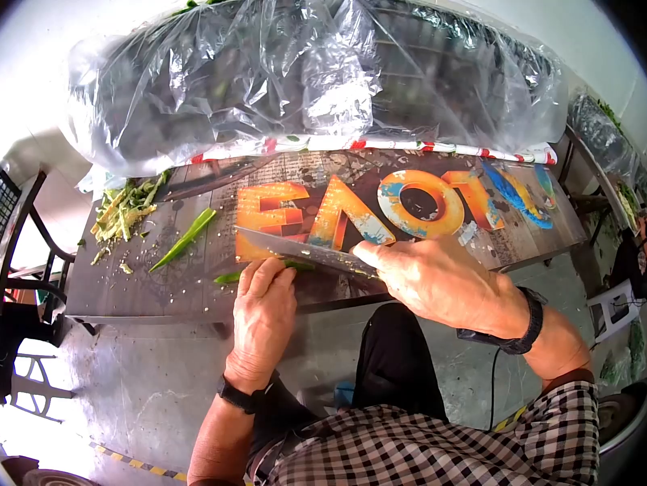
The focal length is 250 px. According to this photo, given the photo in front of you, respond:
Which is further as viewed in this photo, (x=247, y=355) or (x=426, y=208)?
(x=426, y=208)

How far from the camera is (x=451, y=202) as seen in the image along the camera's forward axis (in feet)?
1.250

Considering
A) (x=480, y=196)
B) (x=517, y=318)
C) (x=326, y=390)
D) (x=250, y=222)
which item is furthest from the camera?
(x=326, y=390)

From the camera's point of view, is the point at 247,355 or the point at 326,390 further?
the point at 326,390

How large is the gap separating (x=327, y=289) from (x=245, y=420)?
7.68 inches

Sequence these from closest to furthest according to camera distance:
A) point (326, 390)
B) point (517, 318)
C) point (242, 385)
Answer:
1. point (517, 318)
2. point (242, 385)
3. point (326, 390)

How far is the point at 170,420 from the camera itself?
2.456 ft

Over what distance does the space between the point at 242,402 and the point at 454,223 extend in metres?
0.390

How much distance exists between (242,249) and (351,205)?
171 mm

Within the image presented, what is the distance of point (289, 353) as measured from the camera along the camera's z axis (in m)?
0.901

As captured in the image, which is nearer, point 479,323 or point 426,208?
point 479,323

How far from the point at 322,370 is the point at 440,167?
845 millimetres

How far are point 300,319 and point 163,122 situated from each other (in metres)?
0.787

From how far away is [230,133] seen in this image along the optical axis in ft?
1.210

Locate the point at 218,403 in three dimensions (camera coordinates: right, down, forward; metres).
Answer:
(-0.122, 0.190, 0.230)

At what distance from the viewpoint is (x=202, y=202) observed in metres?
0.375

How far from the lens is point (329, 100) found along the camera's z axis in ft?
1.154

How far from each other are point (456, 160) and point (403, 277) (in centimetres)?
37.9

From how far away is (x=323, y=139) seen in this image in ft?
1.336

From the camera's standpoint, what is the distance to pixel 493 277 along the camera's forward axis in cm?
18.0

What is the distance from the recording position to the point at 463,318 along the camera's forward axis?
0.567 ft

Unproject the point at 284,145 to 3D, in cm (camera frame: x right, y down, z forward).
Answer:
(-6.6, -16.9, 40.6)

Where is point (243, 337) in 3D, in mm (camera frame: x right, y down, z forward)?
(-86, 103, 247)
